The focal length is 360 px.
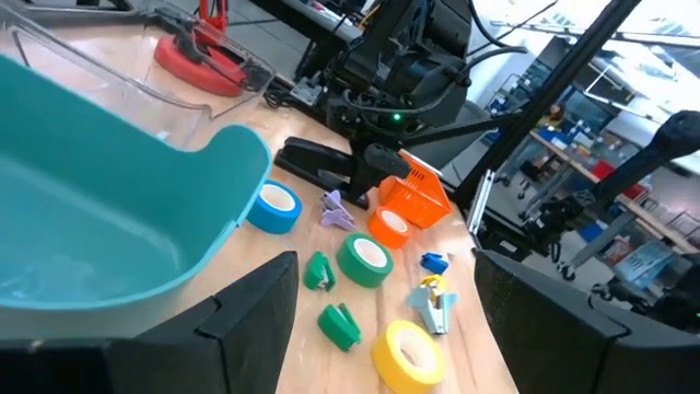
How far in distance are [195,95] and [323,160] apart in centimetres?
21.5

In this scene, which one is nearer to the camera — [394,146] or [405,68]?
[405,68]

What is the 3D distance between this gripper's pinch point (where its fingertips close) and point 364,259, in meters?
0.276

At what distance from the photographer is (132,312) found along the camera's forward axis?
0.454 ft

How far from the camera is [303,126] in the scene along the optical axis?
2.199 ft

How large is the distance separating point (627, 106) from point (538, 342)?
5.873m

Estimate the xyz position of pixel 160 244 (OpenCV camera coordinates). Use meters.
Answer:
(-0.154, 0.035, 0.281)

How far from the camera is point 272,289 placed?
0.082 metres

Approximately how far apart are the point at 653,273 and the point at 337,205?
425.5cm

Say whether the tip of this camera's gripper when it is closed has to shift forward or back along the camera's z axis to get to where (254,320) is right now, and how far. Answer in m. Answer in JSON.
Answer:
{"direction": "back", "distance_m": 0.038}

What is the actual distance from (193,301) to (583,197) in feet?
2.768

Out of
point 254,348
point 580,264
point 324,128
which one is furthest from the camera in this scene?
point 580,264

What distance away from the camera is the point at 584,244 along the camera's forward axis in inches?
152.11

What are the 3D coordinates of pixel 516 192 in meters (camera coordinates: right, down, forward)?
(2.533, -0.130, 5.449)

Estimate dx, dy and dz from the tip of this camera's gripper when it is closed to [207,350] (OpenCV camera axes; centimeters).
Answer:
(-3.3, 0.4, -5.5)

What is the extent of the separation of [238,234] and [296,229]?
0.249ft

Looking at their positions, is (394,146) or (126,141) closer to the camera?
(126,141)

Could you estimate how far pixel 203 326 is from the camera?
2.44 inches

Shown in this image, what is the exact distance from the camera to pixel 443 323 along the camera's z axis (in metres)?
0.387

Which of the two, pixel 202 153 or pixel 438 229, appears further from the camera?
pixel 438 229

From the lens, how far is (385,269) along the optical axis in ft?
1.275

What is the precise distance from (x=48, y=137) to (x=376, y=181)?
35.7 cm

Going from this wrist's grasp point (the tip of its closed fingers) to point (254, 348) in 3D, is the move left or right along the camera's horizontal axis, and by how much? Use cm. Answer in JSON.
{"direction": "left", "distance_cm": 3.0}

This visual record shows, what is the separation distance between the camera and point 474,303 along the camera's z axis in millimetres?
488

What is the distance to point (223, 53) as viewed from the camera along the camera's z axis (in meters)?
0.576

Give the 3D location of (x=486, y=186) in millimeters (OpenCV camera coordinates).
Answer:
(292, -30, 773)

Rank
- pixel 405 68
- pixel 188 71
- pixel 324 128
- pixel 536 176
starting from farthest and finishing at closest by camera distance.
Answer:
pixel 536 176 → pixel 324 128 → pixel 188 71 → pixel 405 68
